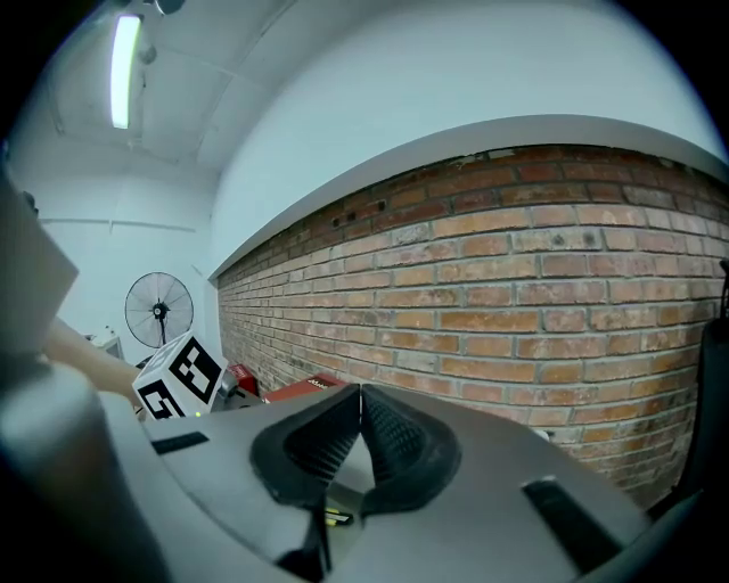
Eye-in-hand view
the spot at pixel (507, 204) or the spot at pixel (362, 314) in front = spot at pixel (507, 204)
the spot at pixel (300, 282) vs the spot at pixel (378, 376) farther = spot at pixel (300, 282)
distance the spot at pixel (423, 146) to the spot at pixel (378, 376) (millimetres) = 620
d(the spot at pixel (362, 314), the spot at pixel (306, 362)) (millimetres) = 374
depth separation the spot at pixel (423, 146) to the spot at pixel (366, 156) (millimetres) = 52
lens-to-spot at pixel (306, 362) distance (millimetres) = 696
